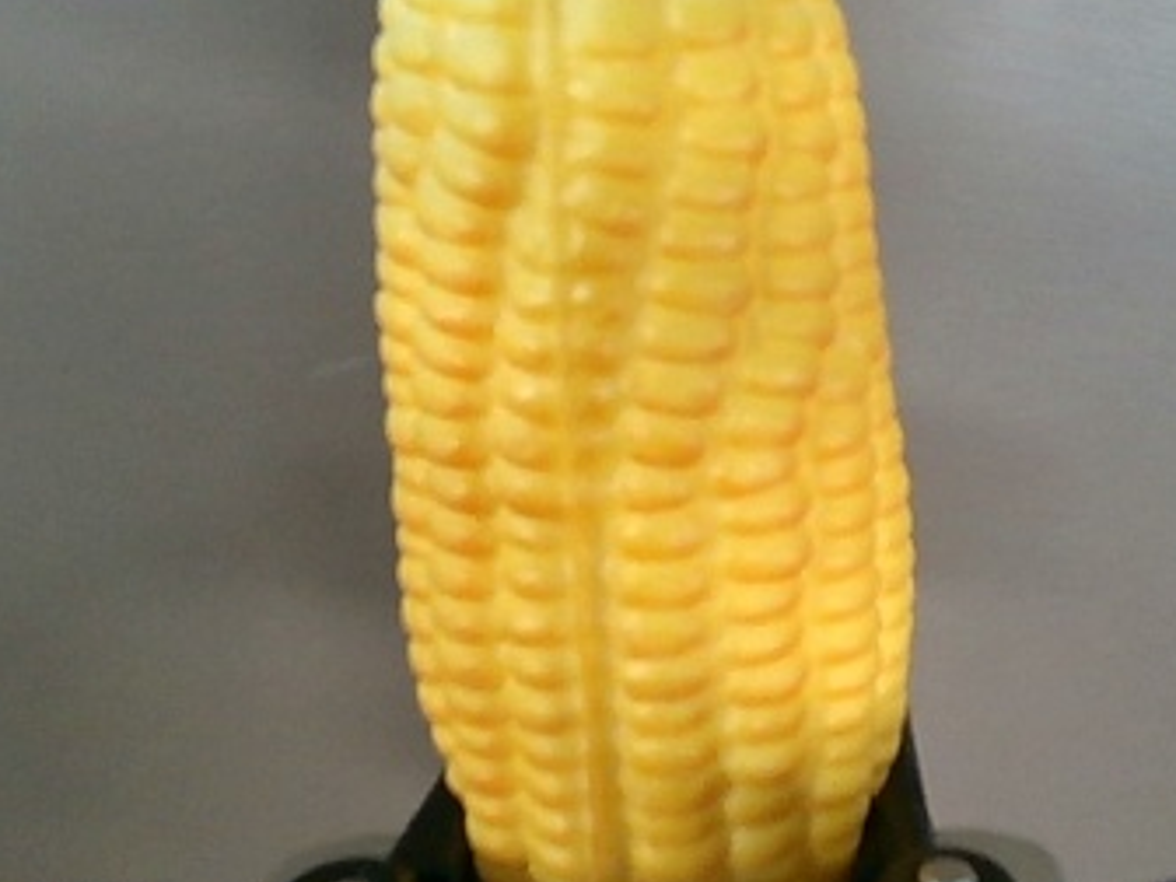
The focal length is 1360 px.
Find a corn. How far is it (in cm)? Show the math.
Location: (628, 278)
Edges: (378, 310), (876, 269)
Size in the image = sqrt((876 - 378)**2 + (310 - 269)**2) = 500 px
Physical size ~ 4.2 cm
Depth = focal length * physical size / size in the image = 1360 * 4.2 / 500 = 11.4 cm
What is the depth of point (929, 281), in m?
0.223
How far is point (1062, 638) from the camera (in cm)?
23.6
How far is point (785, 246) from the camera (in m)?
0.109
